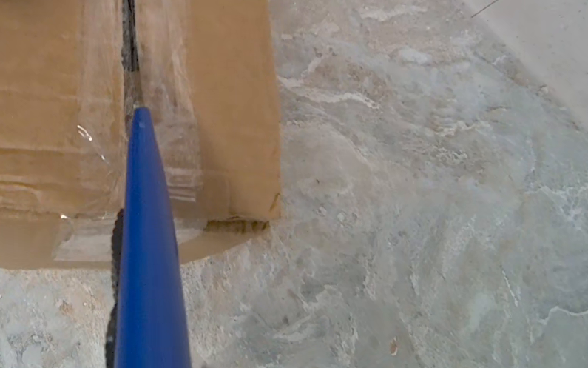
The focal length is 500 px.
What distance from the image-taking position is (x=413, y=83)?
19.31 inches

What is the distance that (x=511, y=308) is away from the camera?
18.94 inches

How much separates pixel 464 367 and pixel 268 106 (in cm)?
31.0

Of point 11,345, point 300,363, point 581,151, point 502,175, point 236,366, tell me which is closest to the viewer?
point 11,345

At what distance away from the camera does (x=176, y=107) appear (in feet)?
0.597

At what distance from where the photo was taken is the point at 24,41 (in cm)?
15.6

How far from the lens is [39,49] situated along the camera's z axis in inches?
6.25

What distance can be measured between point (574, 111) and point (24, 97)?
0.578 m

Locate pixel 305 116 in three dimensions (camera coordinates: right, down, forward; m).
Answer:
(0.005, -0.051, 0.421)

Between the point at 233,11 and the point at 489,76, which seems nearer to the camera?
the point at 233,11

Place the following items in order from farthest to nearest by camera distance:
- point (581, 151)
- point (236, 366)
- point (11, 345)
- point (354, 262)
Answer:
point (581, 151)
point (354, 262)
point (236, 366)
point (11, 345)

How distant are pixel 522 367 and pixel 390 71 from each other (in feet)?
0.790

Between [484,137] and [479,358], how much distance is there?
0.178m

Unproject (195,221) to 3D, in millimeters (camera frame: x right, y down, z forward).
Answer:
(-35, 13, 174)

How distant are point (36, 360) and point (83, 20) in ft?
0.670

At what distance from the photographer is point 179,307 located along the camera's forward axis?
9.4 cm

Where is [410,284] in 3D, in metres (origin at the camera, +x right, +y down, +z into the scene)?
(0.080, 0.071, 0.434)

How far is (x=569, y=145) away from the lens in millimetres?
571

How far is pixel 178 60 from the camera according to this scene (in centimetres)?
18.9

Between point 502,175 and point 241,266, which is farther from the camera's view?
point 502,175

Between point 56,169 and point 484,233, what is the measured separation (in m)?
0.405

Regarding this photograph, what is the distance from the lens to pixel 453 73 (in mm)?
519

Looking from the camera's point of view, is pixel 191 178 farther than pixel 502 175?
No
